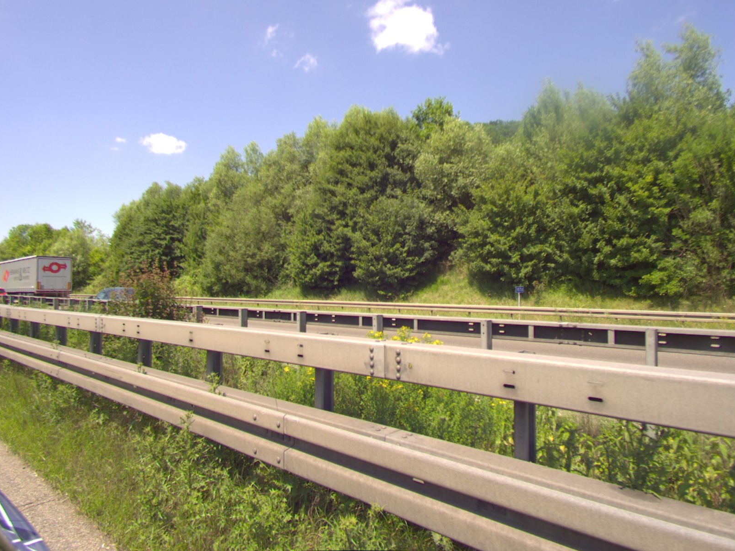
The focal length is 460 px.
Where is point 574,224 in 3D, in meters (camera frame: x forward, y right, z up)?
(22.31, 9.99, 2.39)

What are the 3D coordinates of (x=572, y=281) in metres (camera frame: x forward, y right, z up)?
(23.32, 10.34, -0.30)

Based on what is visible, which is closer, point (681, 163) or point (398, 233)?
point (681, 163)

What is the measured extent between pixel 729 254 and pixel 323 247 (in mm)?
22702

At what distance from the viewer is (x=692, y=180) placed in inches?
776

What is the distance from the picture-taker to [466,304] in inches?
1004

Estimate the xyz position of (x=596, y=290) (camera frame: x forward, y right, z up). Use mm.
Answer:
(22255, 10981, -726)

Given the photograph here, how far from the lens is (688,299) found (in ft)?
64.5

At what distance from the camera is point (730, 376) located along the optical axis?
762 centimetres

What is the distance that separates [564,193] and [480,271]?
18.9 ft

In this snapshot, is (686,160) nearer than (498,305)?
Yes

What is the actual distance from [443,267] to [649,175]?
13637mm

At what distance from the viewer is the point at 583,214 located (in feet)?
70.7

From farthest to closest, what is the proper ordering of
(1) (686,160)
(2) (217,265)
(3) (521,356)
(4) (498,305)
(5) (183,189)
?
1. (5) (183,189)
2. (2) (217,265)
3. (4) (498,305)
4. (1) (686,160)
5. (3) (521,356)

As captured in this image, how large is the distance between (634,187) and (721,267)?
5.03 m

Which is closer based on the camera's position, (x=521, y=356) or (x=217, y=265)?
(x=521, y=356)

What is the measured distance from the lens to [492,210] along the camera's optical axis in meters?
24.9

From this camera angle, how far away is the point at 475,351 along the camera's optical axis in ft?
35.2

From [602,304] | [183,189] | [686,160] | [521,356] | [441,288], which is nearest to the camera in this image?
[521,356]

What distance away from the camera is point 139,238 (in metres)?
51.5

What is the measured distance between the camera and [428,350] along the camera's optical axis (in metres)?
10.9

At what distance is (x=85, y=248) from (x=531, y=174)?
66.8 metres

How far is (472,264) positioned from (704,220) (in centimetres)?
1100
